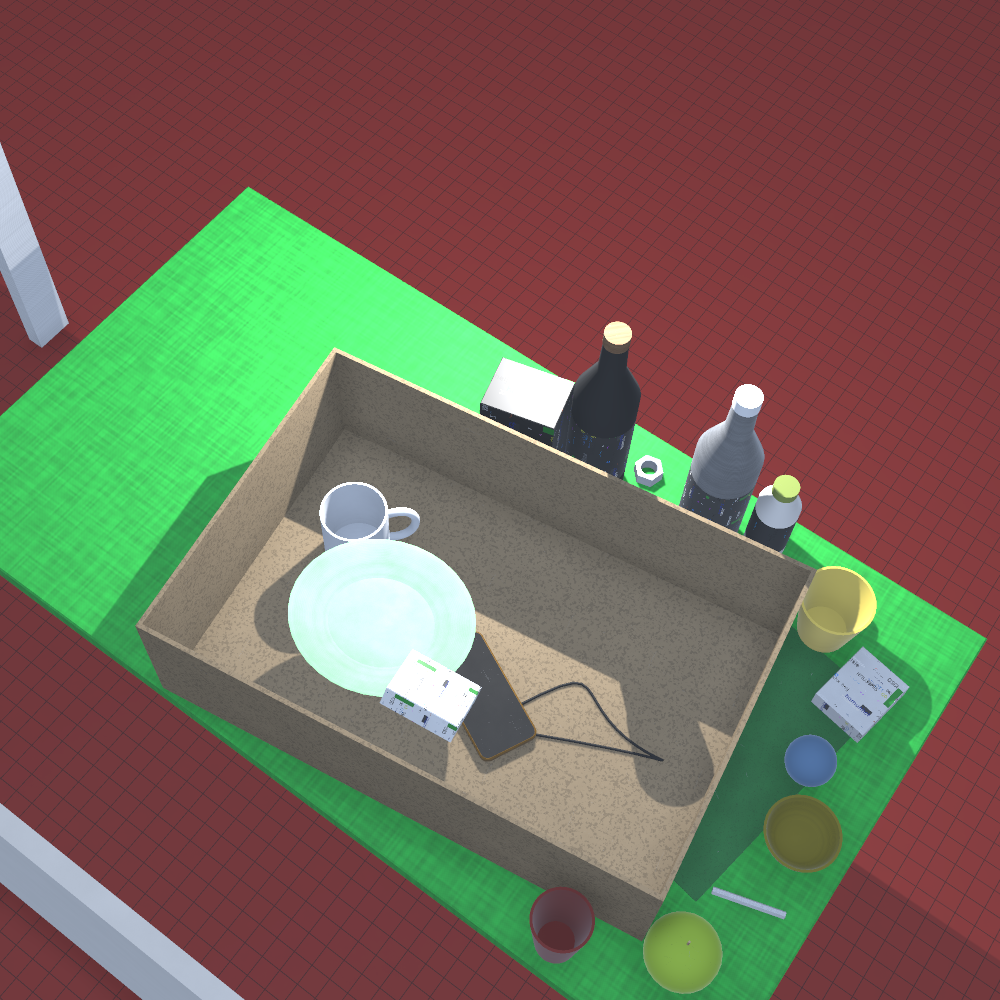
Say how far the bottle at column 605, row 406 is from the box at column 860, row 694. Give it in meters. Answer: 0.44 meters
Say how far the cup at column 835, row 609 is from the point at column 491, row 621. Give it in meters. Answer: 0.41 meters
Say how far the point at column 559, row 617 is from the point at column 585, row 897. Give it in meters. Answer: 0.36 meters
